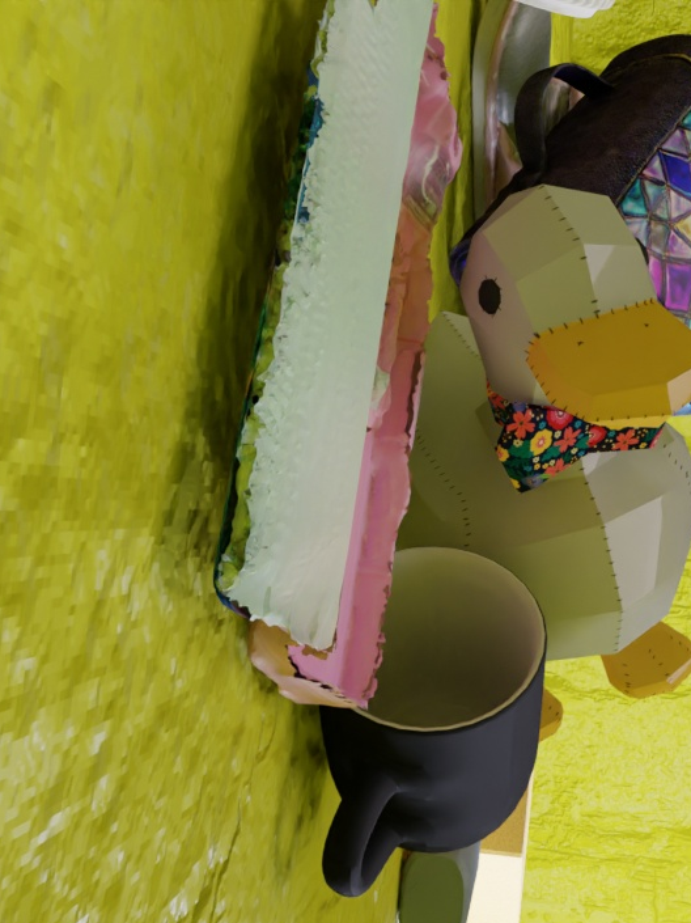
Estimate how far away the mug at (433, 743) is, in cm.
45.1
